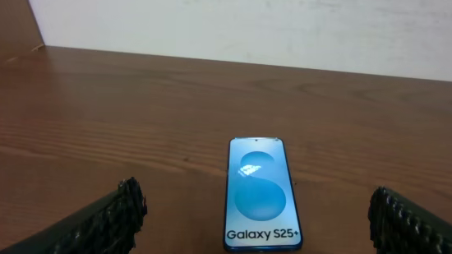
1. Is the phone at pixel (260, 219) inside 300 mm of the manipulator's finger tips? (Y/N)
Y
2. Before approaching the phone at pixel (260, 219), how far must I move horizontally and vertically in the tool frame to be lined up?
5 mm right, then 143 mm down
